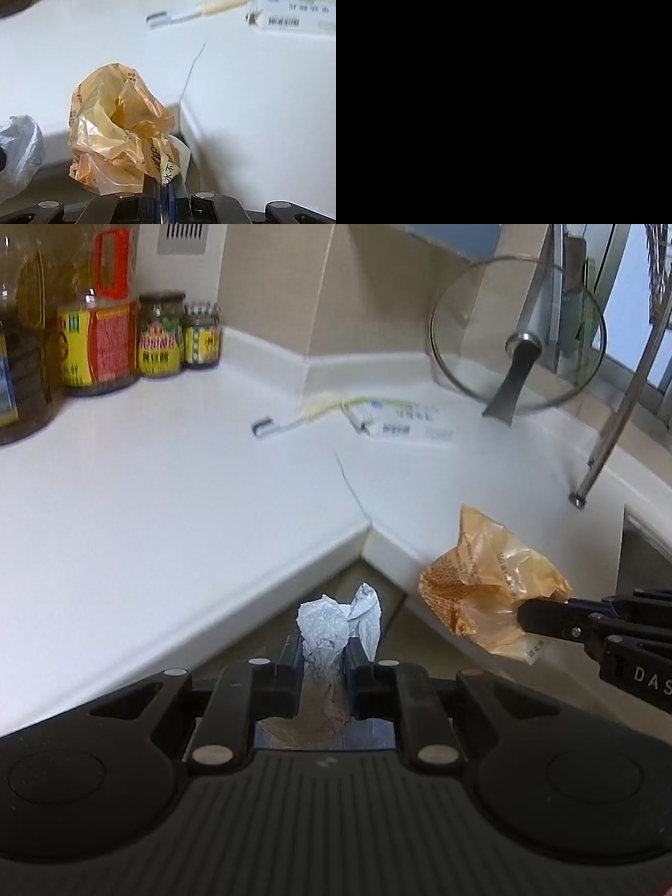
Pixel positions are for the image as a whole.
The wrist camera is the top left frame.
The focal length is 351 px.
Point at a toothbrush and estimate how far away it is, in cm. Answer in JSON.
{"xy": [221, 4], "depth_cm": 46.8}
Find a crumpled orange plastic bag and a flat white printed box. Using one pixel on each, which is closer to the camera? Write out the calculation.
Crumpled orange plastic bag: at (118, 134), depth ≈ 13.7 cm
Flat white printed box: at (307, 17), depth ≈ 39.0 cm
Depths: 13.7 < 39.0
Answer: crumpled orange plastic bag
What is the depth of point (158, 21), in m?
0.445
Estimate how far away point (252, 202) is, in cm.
22.4
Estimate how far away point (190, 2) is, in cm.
50.1
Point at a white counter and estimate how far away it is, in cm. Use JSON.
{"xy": [70, 63], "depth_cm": 39.9}
